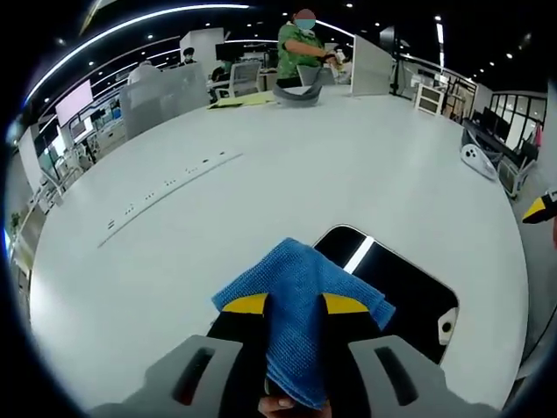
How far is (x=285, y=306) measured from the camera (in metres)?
0.112

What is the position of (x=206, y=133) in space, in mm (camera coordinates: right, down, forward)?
(-186, -192, 426)

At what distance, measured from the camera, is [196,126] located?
496mm

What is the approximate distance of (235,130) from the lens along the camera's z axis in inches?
16.56

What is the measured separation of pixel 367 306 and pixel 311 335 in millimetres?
46

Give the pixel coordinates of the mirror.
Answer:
[410,288]

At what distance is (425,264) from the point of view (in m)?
0.140

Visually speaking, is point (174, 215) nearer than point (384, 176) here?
Yes

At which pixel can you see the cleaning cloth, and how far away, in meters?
[301,301], 0.113 meters

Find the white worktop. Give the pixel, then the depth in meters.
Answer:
[288, 174], 0.261 meters

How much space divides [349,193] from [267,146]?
7.34 inches

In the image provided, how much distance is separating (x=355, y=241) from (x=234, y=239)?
4.72 inches

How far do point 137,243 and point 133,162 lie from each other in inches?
13.13

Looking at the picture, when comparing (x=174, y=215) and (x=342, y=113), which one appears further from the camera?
(x=342, y=113)

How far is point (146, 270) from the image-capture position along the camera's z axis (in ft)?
0.517

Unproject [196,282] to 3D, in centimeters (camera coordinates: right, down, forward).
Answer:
(-7.6, 6.6, 15.0)

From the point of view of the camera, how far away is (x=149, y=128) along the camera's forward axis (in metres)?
0.672

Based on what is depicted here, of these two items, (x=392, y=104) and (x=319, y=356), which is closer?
(x=319, y=356)

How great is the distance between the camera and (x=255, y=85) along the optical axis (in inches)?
94.65

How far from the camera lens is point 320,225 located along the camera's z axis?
19.0 centimetres
